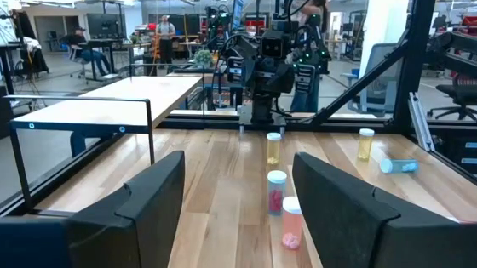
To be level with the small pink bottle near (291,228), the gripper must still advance 0.17 m.
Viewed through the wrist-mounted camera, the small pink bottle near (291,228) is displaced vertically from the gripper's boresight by 0.19 m down.
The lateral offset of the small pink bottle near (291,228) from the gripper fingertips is 0.08 m right.
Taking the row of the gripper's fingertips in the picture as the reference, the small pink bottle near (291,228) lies below it.
